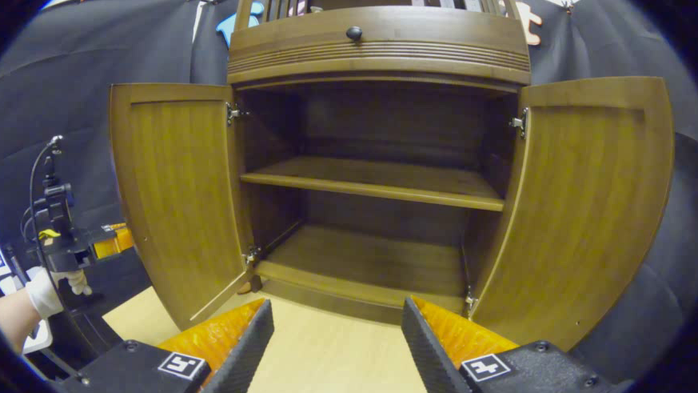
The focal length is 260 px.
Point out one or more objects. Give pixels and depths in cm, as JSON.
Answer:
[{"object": "light wooden tabletop", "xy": [337, 381], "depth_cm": 37.9}, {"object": "brown wooden shoe cabinet", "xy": [376, 45], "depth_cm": 34.1}]

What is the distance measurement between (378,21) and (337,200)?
63.9 centimetres

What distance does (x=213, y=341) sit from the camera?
0.276 ft

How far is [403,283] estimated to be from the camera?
22.80 inches

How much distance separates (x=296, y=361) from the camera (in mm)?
427

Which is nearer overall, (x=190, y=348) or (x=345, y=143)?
(x=190, y=348)

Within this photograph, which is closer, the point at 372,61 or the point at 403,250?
the point at 372,61

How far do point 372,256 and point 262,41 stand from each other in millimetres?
665

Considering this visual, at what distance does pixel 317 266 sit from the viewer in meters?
0.645

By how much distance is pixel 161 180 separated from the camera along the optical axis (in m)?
0.330

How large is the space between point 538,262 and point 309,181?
1.341ft

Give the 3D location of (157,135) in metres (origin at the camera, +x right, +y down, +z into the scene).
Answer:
(-0.298, -0.112, 0.303)

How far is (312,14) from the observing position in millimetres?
345

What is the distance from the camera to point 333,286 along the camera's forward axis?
559 mm

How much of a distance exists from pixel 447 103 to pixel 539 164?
0.432m

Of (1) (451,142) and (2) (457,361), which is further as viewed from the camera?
(1) (451,142)

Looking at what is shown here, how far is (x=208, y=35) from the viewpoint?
2.730ft

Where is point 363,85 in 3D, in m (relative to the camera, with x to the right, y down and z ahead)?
(0.030, -0.246, 0.453)
